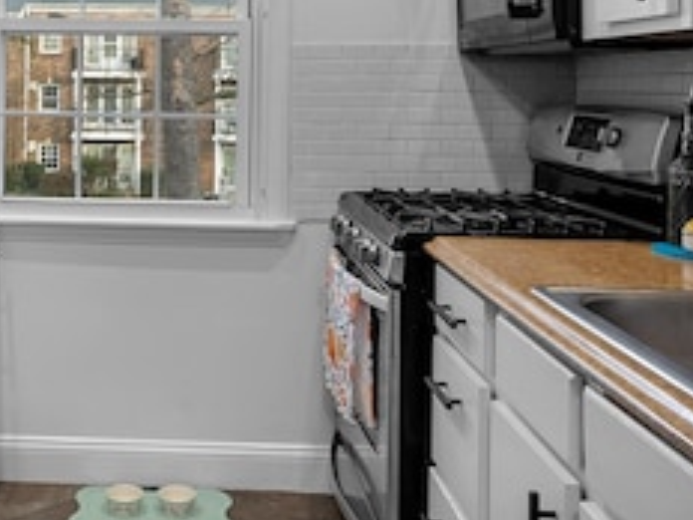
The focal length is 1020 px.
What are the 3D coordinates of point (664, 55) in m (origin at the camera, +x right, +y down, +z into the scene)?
(0.79, -0.53, 2.78)

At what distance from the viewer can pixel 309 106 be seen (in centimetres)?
327

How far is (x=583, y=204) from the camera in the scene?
298 cm

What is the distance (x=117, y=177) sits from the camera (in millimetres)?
3292

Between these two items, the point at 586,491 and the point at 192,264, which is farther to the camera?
the point at 192,264

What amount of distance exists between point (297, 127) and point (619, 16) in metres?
1.24

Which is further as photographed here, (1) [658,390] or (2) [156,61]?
(2) [156,61]

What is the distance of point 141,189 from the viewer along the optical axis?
130 inches

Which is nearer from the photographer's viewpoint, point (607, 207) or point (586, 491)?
point (586, 491)

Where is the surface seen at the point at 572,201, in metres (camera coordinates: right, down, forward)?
(0.61, -0.17, 3.06)

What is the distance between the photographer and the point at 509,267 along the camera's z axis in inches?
82.3

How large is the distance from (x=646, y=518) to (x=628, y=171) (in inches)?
57.7

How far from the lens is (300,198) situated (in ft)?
10.8

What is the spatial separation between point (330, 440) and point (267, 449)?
201mm

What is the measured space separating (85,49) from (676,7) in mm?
1895

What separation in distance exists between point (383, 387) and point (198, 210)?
1.11 m

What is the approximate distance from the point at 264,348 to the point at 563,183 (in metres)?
1.04

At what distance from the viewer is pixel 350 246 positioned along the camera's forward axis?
2.85 metres

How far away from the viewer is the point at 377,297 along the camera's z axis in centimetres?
249

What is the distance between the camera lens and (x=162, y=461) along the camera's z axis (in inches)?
130

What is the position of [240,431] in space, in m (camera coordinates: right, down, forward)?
(-0.35, 0.55, 3.34)
